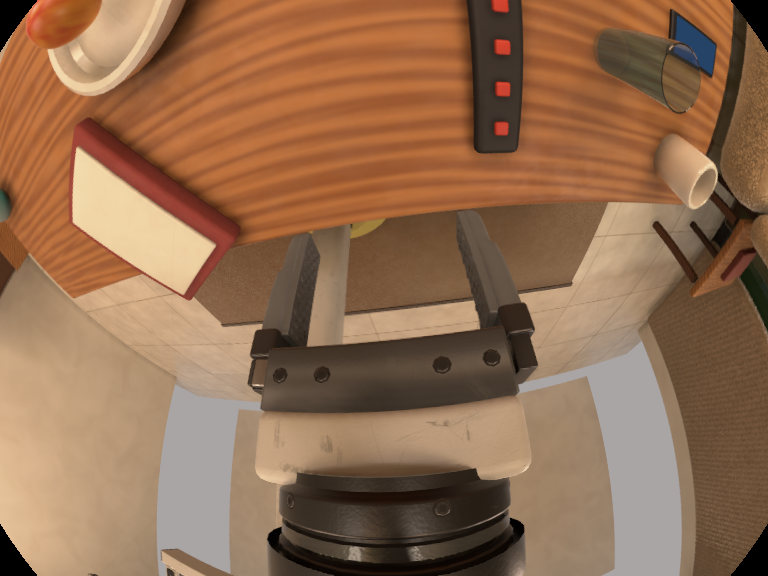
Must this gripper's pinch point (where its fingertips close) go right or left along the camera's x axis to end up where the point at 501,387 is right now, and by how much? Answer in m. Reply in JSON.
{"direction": "right", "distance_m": 0.028}

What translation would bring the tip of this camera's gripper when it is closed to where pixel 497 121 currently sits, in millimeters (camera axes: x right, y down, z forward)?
(119, -149, 103)

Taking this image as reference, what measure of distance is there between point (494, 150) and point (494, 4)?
16.3 centimetres

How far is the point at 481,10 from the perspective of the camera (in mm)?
138

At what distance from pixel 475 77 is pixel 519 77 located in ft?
0.153

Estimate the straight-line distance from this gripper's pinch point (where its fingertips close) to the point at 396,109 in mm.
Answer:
195

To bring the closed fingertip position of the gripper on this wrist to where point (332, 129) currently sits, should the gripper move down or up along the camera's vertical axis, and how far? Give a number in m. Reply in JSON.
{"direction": "up", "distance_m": 0.145}

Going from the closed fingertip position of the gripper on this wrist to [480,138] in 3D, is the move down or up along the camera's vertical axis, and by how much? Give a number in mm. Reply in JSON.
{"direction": "up", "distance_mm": 135}

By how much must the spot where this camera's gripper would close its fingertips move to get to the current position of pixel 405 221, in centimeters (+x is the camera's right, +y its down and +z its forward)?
(7.3, -20.1, 77.9)

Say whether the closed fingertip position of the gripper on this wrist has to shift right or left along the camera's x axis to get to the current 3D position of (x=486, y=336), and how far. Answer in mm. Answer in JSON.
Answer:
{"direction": "right", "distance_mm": 27}

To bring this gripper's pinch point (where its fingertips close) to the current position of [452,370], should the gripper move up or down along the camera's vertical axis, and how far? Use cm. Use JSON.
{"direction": "down", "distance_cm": 4.6}

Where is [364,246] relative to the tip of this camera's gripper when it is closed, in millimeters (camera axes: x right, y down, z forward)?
(-72, -127, 866)

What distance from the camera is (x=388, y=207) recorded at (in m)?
0.342

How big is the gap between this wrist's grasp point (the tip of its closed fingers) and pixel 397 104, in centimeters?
19.5

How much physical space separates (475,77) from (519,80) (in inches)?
1.84

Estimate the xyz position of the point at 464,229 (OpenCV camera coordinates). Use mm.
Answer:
(34, -25, 109)

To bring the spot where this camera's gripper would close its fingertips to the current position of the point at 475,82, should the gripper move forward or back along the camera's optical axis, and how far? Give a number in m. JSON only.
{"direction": "forward", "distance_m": 0.074}

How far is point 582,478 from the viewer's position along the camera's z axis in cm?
214.9

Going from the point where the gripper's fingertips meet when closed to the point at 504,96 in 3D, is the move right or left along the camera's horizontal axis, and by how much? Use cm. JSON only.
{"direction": "right", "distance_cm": 12.1}

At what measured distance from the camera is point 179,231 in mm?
296
